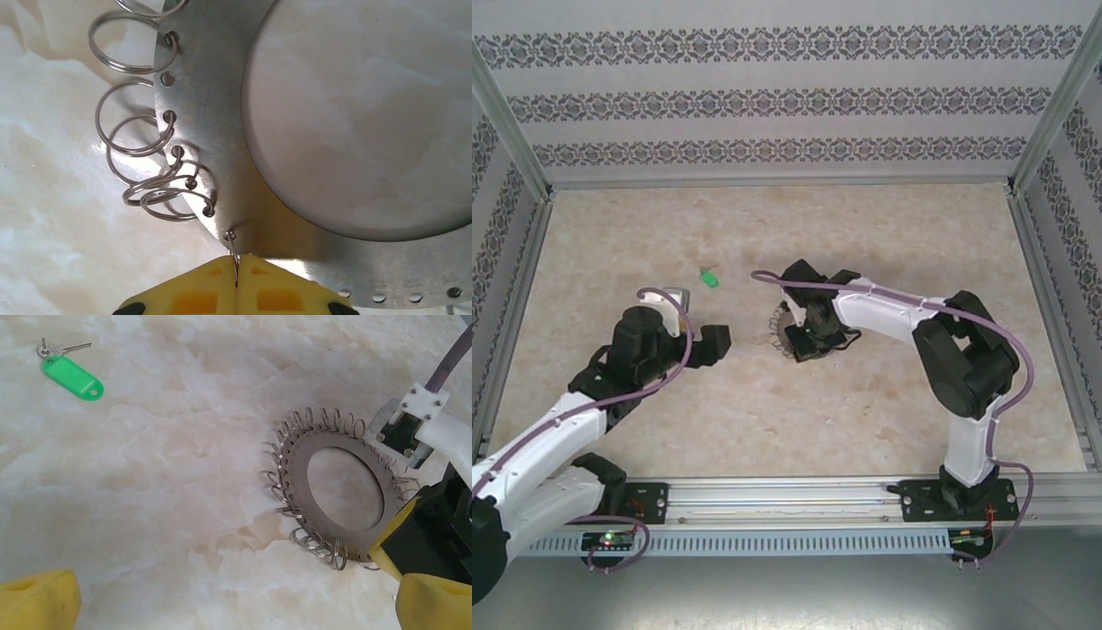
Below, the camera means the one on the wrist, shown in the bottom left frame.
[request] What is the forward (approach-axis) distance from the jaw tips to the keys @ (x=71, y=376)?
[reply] 7.5 inches.
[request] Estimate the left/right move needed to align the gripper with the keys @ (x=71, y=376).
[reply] Left 5.0 inches.
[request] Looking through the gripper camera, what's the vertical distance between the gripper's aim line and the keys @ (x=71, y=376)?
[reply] Up 0.8 inches.
